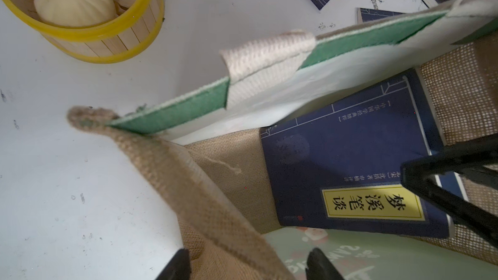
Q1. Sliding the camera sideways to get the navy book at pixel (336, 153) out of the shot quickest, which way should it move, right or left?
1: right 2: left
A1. 2

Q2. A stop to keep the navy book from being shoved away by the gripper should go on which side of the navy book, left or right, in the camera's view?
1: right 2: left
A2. 1

